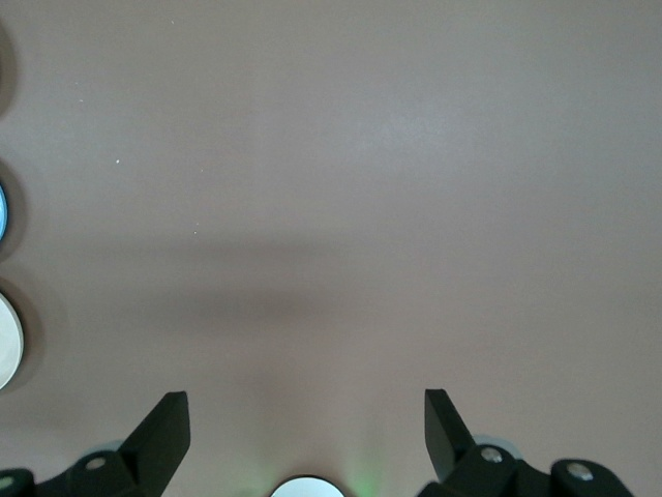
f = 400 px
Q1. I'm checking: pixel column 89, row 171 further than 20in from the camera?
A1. yes

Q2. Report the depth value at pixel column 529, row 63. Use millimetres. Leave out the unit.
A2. 575

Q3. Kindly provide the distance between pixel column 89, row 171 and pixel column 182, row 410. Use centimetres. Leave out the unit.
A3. 61

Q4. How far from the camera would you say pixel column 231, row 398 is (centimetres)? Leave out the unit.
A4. 69

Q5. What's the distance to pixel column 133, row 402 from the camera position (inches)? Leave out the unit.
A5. 27

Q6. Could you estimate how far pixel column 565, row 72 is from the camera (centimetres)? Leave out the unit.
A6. 58

